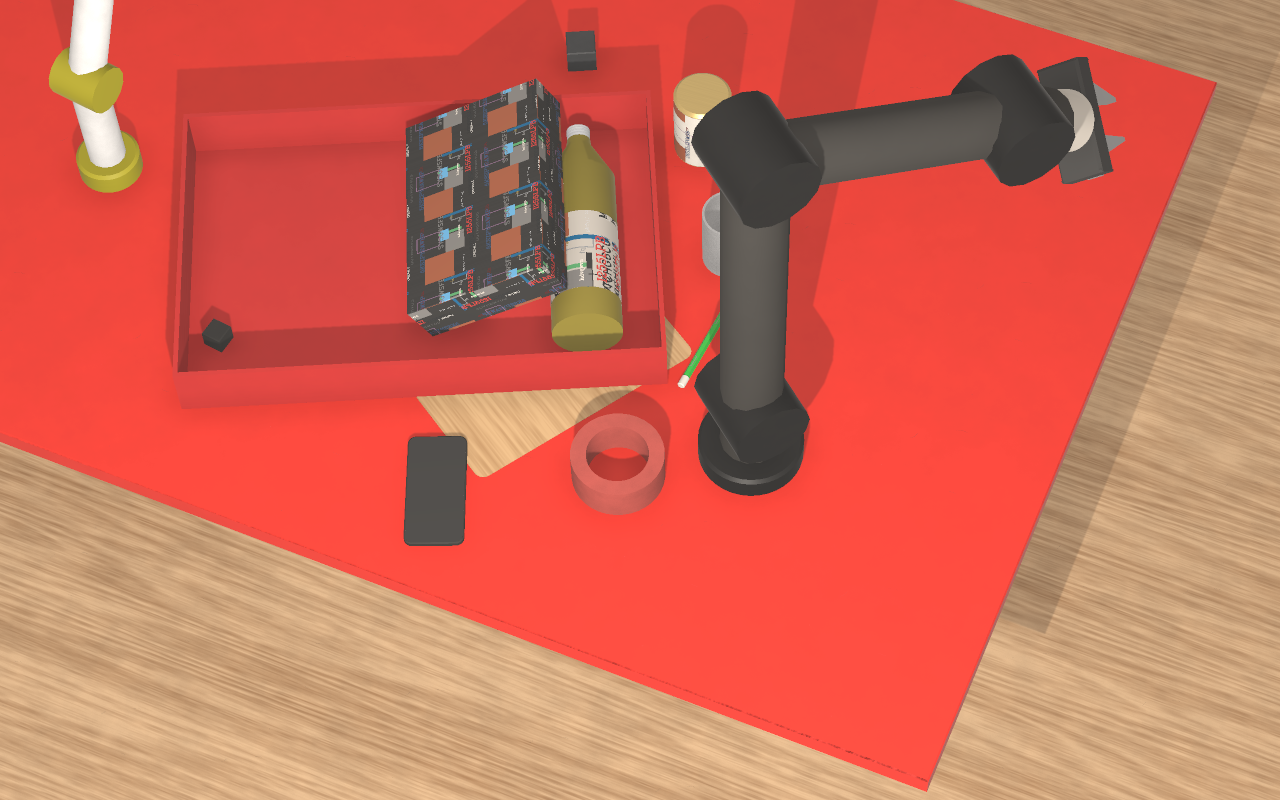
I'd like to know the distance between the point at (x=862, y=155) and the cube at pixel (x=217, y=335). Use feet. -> 3.1 feet
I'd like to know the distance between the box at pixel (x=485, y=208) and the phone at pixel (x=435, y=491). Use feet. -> 1.2 feet
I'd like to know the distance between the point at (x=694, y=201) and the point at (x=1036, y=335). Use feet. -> 1.6 feet
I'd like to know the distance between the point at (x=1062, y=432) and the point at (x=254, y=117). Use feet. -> 3.6 feet
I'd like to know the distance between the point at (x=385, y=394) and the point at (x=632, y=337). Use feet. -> 1.0 feet
